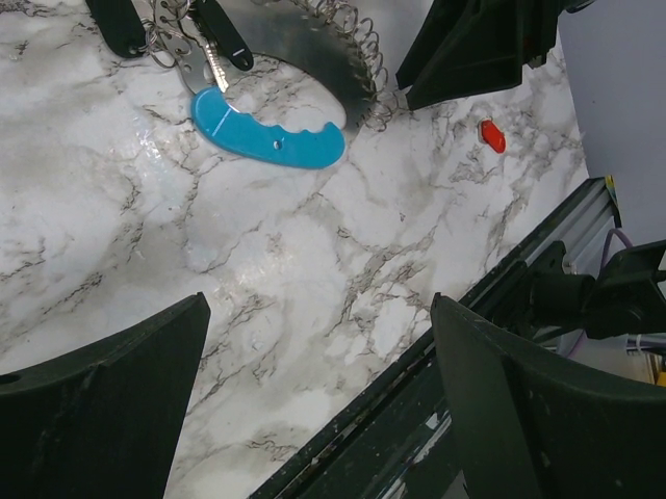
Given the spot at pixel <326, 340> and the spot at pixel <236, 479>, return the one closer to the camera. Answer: the spot at pixel <236, 479>
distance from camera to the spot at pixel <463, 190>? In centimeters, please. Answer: 41.8 cm
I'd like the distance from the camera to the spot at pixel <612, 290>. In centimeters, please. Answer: 39.5 cm
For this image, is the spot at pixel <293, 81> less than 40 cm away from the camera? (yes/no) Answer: yes
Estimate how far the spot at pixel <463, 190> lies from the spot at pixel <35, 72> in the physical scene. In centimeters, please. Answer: 35.6 cm
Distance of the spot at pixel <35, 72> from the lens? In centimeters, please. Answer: 19.9 cm
